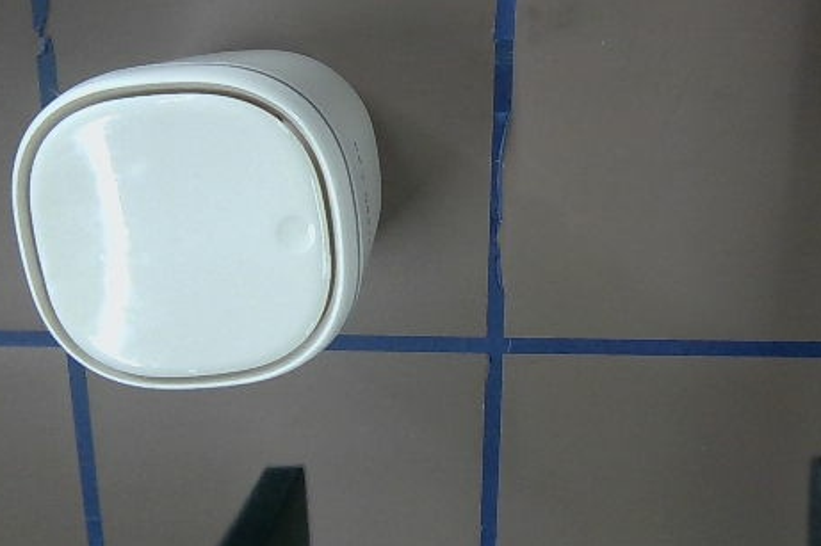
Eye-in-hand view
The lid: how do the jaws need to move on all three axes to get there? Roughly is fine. 0.13 metres left, 0.04 metres up, 0.16 metres forward.
